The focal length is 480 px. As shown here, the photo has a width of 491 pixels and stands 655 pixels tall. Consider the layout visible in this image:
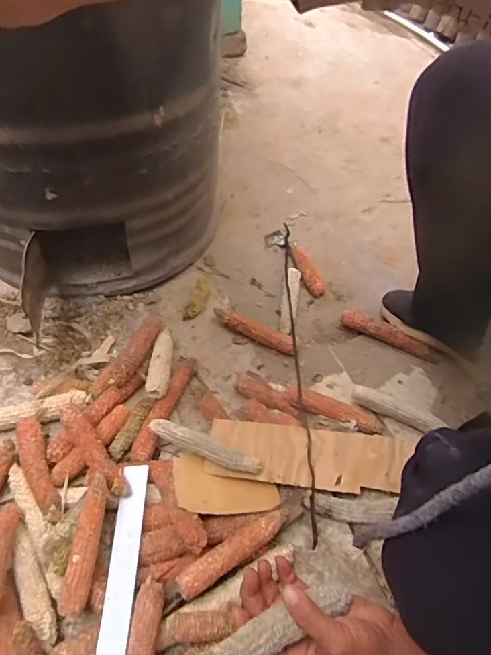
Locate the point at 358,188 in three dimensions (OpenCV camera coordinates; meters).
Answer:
(0.226, -0.277, 0.961)

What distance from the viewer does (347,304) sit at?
81.5 centimetres

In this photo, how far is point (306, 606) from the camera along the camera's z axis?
1.235 feet

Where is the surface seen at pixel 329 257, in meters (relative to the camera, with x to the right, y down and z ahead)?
(0.149, -0.125, 0.857)

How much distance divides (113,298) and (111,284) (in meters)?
0.025

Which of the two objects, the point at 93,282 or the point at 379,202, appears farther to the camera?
the point at 379,202

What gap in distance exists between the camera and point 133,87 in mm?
560

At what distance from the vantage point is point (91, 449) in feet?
1.930

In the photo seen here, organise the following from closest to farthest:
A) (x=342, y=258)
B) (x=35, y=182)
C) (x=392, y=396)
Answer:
(x=35, y=182) < (x=392, y=396) < (x=342, y=258)

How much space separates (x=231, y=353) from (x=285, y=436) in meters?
0.166

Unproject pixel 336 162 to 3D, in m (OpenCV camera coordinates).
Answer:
(0.192, -0.349, 1.017)

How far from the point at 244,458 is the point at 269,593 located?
0.179 m

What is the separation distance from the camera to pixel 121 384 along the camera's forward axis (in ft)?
2.170

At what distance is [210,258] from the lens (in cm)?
84.6

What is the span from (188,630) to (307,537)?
17.7 centimetres

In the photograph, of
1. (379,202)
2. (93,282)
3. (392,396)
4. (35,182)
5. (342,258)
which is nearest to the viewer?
(35,182)

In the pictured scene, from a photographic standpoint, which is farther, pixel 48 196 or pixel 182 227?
pixel 182 227

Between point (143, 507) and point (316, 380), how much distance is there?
0.295 meters

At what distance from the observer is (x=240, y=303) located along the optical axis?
2.608ft

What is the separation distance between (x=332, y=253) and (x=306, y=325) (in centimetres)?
16.1

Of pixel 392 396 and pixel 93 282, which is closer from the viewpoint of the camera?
pixel 392 396

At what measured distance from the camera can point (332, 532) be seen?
58.4 cm

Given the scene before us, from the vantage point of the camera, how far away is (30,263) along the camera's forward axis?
0.666m
